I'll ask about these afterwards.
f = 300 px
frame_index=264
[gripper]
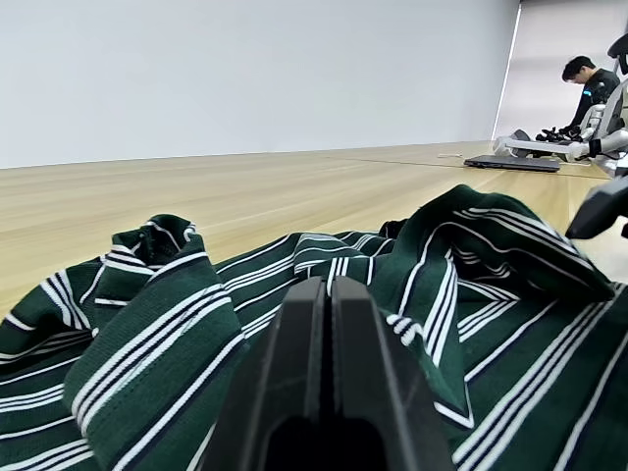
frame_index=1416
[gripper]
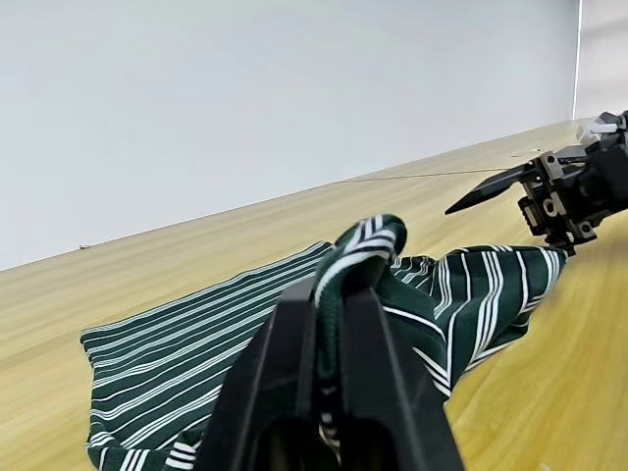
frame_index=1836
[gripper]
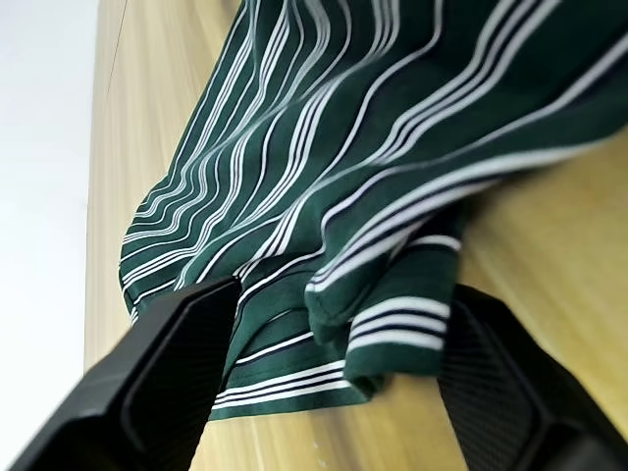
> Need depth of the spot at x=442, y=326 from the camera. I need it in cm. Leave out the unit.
7.2
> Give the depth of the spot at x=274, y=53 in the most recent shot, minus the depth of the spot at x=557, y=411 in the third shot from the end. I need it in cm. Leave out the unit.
3.6
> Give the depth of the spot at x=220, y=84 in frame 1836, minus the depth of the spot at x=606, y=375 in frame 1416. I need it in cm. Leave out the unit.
4.4
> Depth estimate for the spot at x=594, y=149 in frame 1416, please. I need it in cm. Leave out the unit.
23.4
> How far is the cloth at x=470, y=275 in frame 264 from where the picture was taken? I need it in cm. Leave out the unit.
20.4
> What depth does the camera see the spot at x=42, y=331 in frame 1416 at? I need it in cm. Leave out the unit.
33.8
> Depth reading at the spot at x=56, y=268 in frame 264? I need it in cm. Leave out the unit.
22.9
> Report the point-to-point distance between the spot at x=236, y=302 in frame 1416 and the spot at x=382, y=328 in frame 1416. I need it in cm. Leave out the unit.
28.0
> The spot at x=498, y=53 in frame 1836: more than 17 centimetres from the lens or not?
no
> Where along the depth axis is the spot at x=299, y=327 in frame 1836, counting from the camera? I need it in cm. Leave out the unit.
12.4
